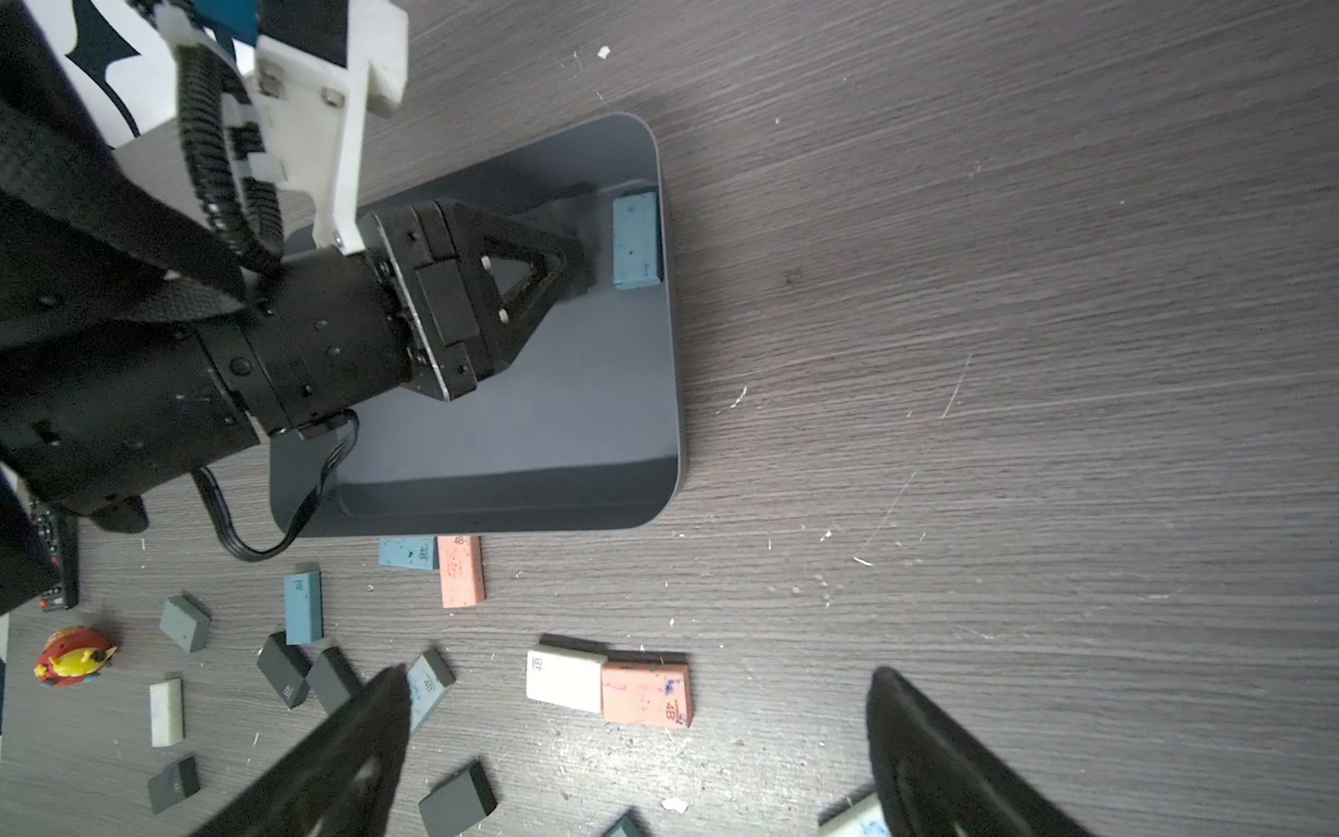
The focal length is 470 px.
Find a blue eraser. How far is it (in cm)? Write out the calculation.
Position in the image: (636, 242)
Endpoints: (635, 194), (637, 287)
Size in pixels = sqrt((637 - 635)^2 + (287 - 194)^2) = 93 px
Actual size ≈ 4.8 cm
Depth = focal length * actual size / size in pixels = 470 * 4.8 / 93 = 24.3 cm
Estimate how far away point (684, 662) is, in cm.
23.6
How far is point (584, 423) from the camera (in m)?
0.266
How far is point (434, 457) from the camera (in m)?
0.305
